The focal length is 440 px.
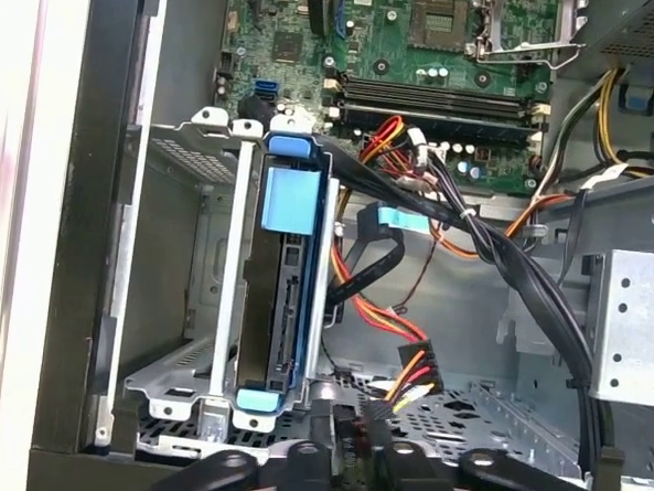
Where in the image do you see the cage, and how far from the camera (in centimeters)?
(177, 381), 19.8 centimeters

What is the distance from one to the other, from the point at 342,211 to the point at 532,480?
0.191m

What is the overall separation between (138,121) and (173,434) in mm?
125

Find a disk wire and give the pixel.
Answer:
(419, 360)

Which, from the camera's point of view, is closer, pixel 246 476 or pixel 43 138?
pixel 246 476

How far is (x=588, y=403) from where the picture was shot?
0.195 meters

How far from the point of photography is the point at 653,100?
0.334 metres

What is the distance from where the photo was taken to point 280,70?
0.325 metres

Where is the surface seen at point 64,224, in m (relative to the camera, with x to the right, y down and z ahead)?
(-0.100, -0.008, 0.164)

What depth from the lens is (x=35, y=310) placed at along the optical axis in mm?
339

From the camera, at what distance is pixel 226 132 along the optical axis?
0.623 feet

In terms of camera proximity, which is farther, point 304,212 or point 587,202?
point 587,202

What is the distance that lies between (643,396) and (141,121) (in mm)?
227

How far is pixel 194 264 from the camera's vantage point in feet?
1.094

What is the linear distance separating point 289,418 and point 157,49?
0.550 ft

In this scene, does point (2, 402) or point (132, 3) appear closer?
point (132, 3)

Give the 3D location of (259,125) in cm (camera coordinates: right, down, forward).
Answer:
(-2.8, -5.0, 18.1)

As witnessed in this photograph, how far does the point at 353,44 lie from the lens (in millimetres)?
325

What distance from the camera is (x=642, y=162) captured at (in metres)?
0.330
